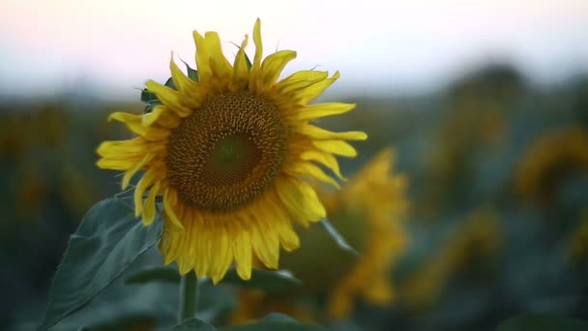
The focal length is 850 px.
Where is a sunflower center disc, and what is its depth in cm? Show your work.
Position in the image: (226, 151)
Edge pixels: (179, 195), (276, 106)
Apparent span = sqrt((276 - 179)^2 + (195 - 106)^2) = 132 px
Physical span: about 10.9 cm
Distance from the camera = focal length * physical span / apparent span = 850 * 10.9 / 132 = 70.2 cm
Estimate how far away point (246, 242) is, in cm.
70.6
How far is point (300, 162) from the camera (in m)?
0.72
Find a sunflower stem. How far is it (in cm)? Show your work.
Position in the image: (189, 296)
Edge pixels: (185, 319), (191, 272)
Apparent span = sqrt((191 - 185)^2 + (319 - 272)^2) = 47 px
Physical span: about 3.9 cm
Distance from the camera = focal length * physical span / apparent span = 850 * 3.9 / 47 = 70.5 cm
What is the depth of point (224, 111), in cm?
68.1
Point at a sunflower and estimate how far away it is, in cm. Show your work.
Position in the image: (231, 157)
Edge pixels: (165, 261), (295, 52)
Apparent span = sqrt((295 - 165)^2 + (261 - 52)^2) = 246 px
Physical span: about 20.1 cm
Distance from the camera = focal length * physical span / apparent span = 850 * 20.1 / 246 = 69.5 cm
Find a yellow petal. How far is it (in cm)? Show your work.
Position in the image: (256, 57)
Edge pixels: (252, 92), (258, 18)
Apparent span = sqrt((258 - 252)^2 + (92 - 18)^2) = 74 px
Physical span: about 5.7 cm
Distance from the camera = focal length * physical span / apparent span = 850 * 5.7 / 74 = 65.5 cm
